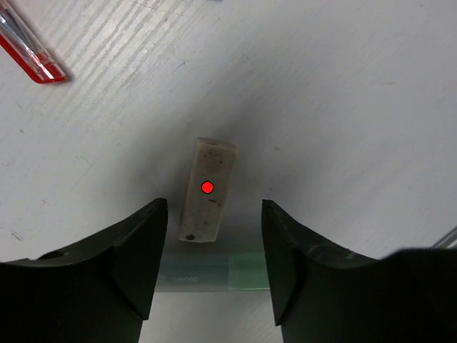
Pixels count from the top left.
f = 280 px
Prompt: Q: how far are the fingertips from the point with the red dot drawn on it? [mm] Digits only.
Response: 14

